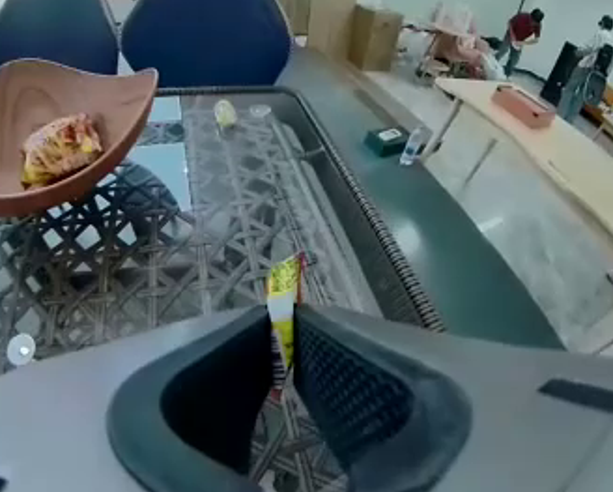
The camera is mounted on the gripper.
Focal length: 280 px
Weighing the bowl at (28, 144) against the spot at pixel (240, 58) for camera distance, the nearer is the bowl at (28, 144).
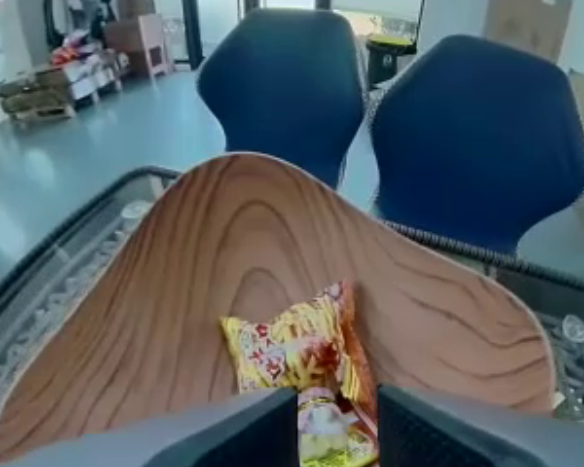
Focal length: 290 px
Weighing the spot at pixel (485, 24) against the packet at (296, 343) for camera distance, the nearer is the packet at (296, 343).
